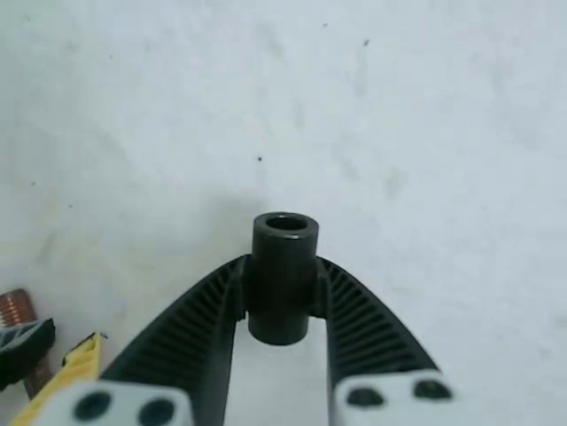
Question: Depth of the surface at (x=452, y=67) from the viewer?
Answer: 0.13m

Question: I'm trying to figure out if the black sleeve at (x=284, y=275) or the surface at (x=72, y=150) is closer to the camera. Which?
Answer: the black sleeve at (x=284, y=275)

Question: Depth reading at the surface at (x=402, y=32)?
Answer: 0.13m

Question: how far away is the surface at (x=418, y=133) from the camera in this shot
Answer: 0.13m

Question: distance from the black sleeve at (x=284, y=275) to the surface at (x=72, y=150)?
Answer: 0.08m

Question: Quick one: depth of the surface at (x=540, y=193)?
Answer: 0.14m

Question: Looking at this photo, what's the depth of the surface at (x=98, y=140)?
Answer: 0.13m

